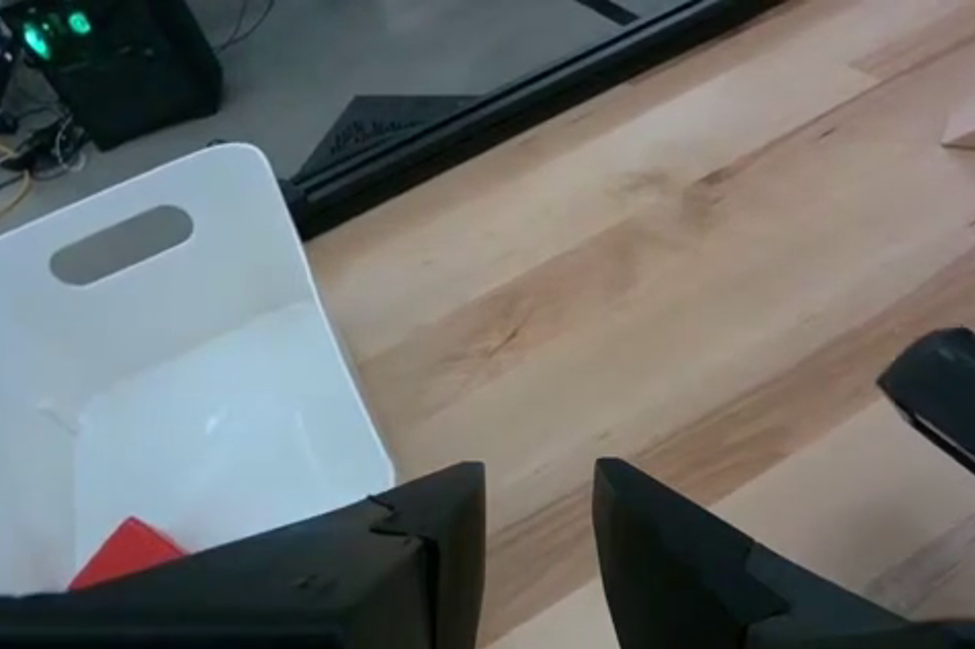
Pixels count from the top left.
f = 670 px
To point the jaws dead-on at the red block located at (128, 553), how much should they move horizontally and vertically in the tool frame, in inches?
In the gripper's own frame, pointing the fingers straight at the red block located at (128, 553) calls for a shift of 5.0 in left and 3.0 in down.

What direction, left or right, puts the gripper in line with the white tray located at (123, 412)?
Left!

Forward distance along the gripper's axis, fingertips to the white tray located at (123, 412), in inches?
6.8 in along the approach axis.

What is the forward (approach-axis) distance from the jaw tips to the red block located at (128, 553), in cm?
9.0 cm ahead.

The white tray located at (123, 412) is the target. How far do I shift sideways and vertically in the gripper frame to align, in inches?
To center the white tray located at (123, 412) on the tool axis, the gripper moves 6.5 in left and 2.3 in down.

